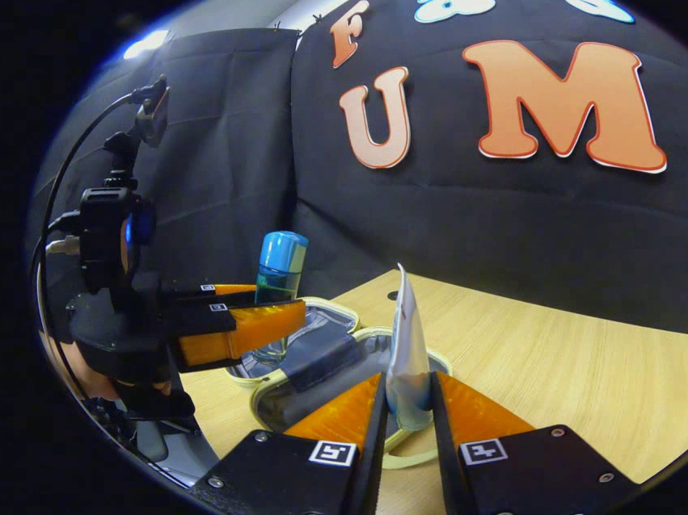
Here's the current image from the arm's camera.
Operator: Which one is closer up, the white tube located at (406,344) or the wooden table located at (571,368)?
Options: the white tube | the wooden table
Robot: the white tube
Operator: If you measured straight from the spot at (535,254) to the wooden table located at (571,368) with a ruler, what would you get?
Options: 3.1 cm | 13.0 cm | 26.9 cm | 6.3 cm
Robot: 26.9 cm
Operator: Does the suitcase located at (325,360) lie beyond 30 cm of the camera?
Options: Yes | No
Robot: Yes
Operator: Need the farther of the spot at (450,418) and the spot at (418,207) from the camera.
Options: the spot at (450,418) | the spot at (418,207)
Robot: the spot at (418,207)
Operator: is the camera less than 21 cm away from the spot at (535,254)
Options: Yes | No
Robot: No
